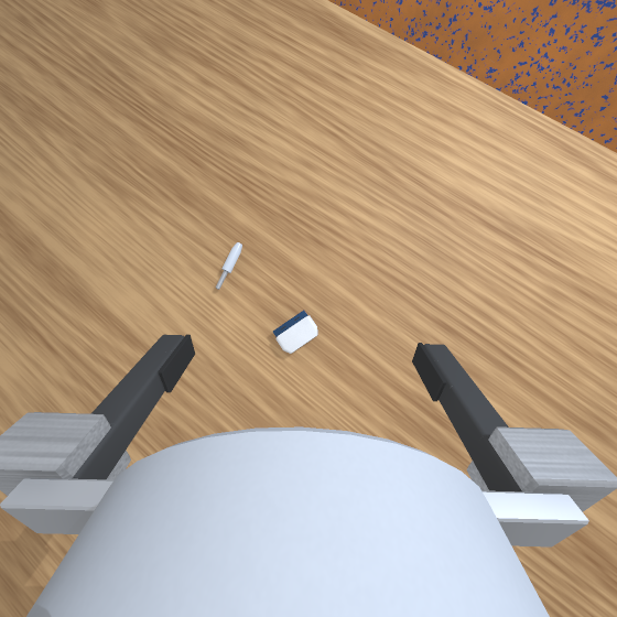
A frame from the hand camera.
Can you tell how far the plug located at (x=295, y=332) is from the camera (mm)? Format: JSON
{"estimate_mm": 195}
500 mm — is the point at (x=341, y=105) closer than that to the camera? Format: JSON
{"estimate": true}
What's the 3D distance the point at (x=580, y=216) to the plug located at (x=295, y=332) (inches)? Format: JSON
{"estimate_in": 10.7}
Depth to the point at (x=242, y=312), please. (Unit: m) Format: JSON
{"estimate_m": 0.210}
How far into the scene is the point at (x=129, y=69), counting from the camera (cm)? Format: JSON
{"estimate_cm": 26.1}
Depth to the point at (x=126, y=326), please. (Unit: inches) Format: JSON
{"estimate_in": 8.4}
